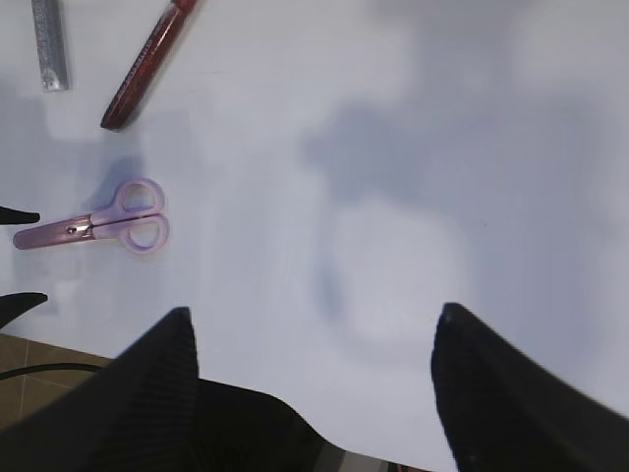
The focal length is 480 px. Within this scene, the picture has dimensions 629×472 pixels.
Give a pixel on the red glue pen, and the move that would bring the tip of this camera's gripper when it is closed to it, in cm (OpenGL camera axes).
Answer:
(148,64), offset (-11.3, 13.0, -21.1)

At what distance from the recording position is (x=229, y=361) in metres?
0.330

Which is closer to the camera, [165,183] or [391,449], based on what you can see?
[391,449]

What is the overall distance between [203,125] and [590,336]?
275 millimetres

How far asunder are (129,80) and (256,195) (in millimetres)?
118

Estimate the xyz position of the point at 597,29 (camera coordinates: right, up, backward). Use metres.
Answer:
(0.161, 0.108, -0.279)

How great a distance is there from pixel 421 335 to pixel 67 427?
0.841ft

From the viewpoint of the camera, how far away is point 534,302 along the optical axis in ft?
0.943

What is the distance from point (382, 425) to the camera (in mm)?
308

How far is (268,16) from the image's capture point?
32.3 cm

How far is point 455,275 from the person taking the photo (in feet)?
0.974

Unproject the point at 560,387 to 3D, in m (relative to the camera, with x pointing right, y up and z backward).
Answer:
(0.040, -0.028, -0.081)

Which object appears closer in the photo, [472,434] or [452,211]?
[472,434]

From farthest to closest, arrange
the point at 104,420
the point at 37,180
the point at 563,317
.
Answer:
the point at 37,180
the point at 563,317
the point at 104,420

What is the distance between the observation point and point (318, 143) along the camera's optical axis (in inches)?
12.41

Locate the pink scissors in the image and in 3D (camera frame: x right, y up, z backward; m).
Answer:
(93, 224), at (-0.160, -0.005, -0.349)

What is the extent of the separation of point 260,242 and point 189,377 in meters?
0.214

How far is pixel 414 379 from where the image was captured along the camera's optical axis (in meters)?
0.303

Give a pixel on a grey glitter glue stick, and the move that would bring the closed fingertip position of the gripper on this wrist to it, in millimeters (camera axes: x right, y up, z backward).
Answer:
[49,44], offset (-190, 149, -227)

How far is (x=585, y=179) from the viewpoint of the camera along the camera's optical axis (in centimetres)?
28.1
